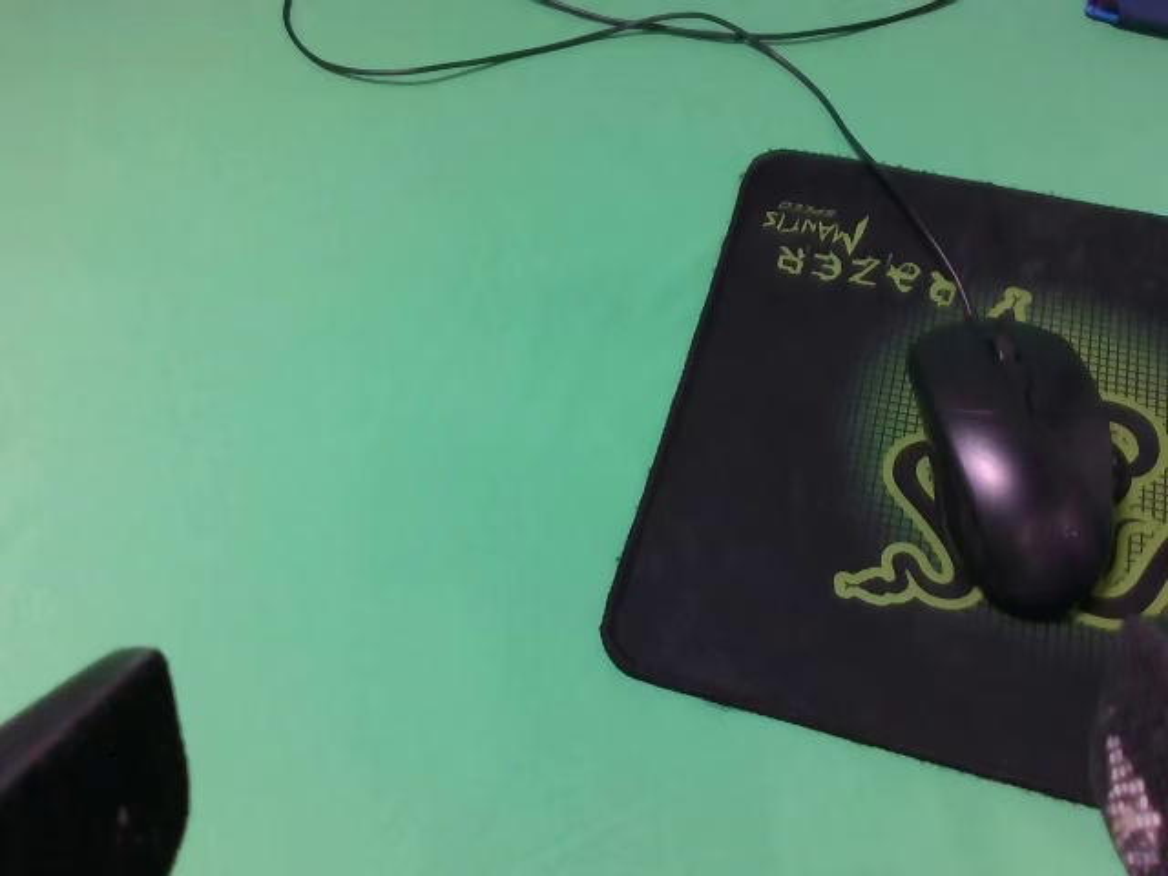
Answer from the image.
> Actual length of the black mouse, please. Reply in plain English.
I make the black mouse about 0.109 metres.
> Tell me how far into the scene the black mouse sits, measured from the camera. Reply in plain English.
That's 0.359 metres.
